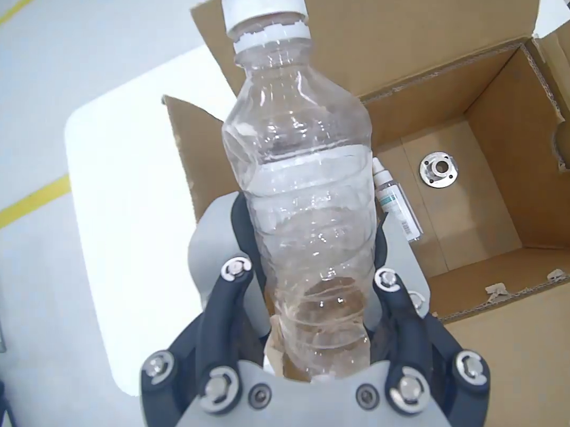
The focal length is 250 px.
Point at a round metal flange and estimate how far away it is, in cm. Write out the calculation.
Pixel: (438, 171)
Opposite edges: (419, 170), (457, 170)
Span in the image = 457 − 419 = 38 px
Real span ≈ 5.9 cm
Distance = focal length × real span / span in the image = 250 × 5.9 / 38 = 38.8 cm
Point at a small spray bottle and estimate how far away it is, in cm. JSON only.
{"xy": [395, 201], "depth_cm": 38.2}
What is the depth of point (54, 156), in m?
1.260
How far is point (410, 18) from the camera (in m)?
0.217
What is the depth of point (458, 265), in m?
0.381
